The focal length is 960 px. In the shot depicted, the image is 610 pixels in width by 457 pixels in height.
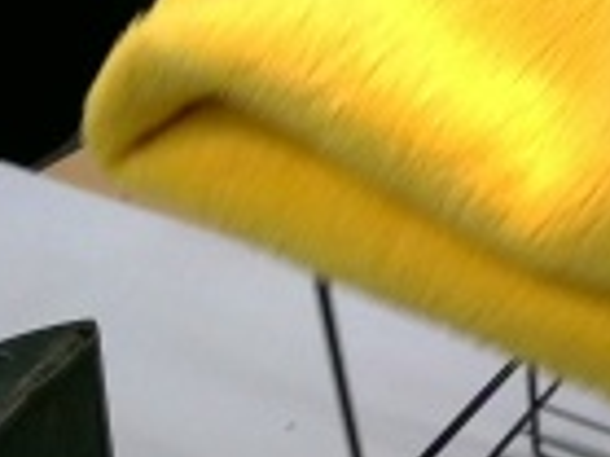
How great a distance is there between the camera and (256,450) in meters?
0.447

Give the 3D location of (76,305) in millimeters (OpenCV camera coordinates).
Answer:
(-131, 46, 581)

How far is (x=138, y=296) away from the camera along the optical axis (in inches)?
22.79

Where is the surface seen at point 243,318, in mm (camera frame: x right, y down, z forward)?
(-32, 50, 539)

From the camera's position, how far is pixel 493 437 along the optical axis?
1.385 feet

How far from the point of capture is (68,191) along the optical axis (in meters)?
0.712

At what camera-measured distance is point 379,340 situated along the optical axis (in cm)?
49.8

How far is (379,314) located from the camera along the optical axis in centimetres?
51.8

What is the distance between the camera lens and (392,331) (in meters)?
0.503

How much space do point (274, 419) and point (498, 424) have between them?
0.108 metres

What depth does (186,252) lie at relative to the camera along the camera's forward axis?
2.009 ft
